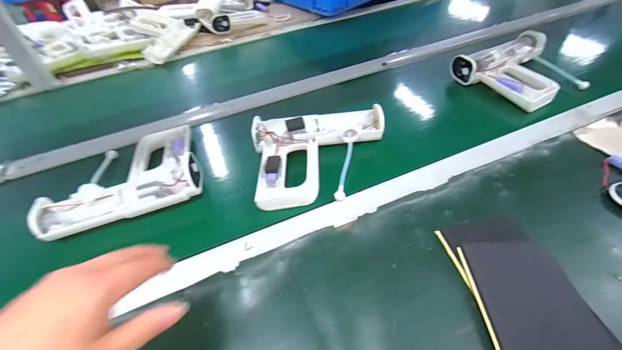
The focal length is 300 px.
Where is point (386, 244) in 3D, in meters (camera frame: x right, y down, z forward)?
(0.093, 0.085, 0.374)

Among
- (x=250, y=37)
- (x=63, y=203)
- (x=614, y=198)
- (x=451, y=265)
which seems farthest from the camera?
(x=250, y=37)

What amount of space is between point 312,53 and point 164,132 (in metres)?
0.626

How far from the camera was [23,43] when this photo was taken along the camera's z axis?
27.65 inches

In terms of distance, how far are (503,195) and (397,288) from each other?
0.673 feet

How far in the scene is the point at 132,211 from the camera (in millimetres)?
424

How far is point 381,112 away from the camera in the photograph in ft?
1.618

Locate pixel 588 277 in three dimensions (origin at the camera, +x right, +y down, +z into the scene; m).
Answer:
(0.298, 0.111, 0.327)

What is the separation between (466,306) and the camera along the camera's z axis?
31.1 cm

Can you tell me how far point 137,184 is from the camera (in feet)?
1.466

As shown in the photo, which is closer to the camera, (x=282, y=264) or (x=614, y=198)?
(x=282, y=264)

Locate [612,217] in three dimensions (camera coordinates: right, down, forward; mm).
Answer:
(374, 53, 377)

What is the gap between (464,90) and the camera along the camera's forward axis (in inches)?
24.43

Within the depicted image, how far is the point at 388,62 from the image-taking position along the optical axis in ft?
2.317

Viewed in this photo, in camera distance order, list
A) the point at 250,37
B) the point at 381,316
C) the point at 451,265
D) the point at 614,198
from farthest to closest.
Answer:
the point at 250,37 > the point at 614,198 > the point at 451,265 > the point at 381,316

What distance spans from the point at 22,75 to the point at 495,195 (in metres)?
1.071

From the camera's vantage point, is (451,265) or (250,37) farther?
(250,37)

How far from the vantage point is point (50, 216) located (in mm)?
419

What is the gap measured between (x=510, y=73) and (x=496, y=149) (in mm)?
236

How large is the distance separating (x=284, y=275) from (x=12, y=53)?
2.776 ft

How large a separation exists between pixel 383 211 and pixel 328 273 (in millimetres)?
112

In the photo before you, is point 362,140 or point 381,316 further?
point 362,140

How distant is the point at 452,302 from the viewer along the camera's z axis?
12.43 inches
